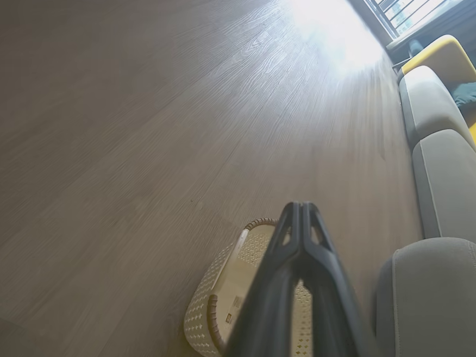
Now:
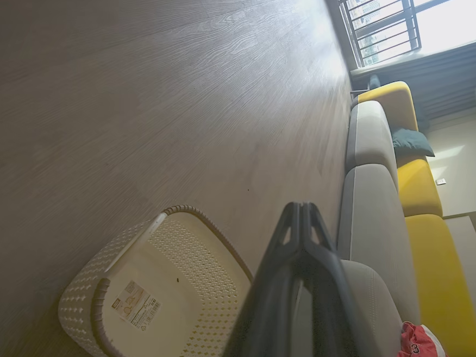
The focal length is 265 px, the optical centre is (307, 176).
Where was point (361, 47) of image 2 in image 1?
[390, 18]
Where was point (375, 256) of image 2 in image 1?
[469, 227]
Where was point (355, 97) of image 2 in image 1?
[398, 70]
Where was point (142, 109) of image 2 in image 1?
[206, 146]
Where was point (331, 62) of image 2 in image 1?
[363, 44]
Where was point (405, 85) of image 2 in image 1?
[450, 38]
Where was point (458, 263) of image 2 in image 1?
out of view
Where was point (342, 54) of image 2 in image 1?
[371, 32]
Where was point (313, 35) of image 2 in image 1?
[337, 26]
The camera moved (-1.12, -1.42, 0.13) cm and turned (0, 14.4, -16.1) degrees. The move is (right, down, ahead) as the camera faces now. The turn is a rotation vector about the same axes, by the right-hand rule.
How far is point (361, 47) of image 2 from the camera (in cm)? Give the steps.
Match in image 1: (390, 18)
Lens distortion: small
Corrected for the turn = (390, 18) rotated by (0, -14.4, 16.1) degrees = (359, 46)
Shift in x = 359 - 361 = -2 px, too small to triangulate
Estimated depth ≈ 349.8 cm
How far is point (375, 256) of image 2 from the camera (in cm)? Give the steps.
Match in image 1: (469, 227)
Lens distortion: small
Corrected for the turn = (469, 227) rotated by (0, -14.4, 16.1) degrees = (371, 252)
Shift in x = 371 - 375 = -4 px, too small to triangulate
Estimated depth ≈ 127.4 cm
